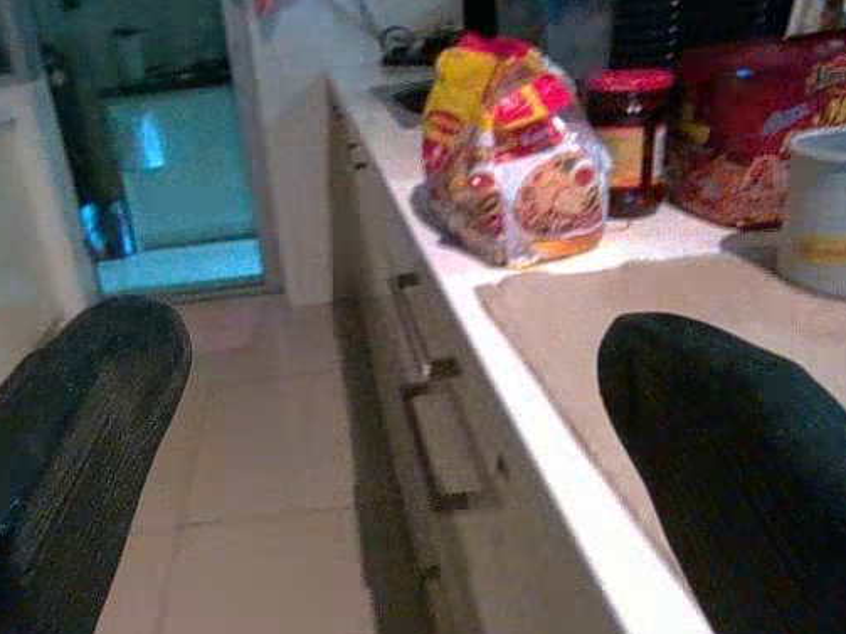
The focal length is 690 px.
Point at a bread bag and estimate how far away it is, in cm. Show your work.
Pixel: (520, 157)
Edges: (515, 37), (515, 268)
Span in pixels = 268 - 37 = 231 px
Real span ≈ 16.5 cm
Depth = focal length * real span / span in pixels = 690 * 16.5 / 231 = 49.3 cm
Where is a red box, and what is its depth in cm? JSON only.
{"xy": [754, 118], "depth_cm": 47.2}
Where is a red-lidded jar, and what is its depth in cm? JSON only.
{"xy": [628, 132], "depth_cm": 51.4}
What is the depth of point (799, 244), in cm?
39.5
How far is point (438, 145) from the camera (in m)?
0.54
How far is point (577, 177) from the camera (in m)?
0.47
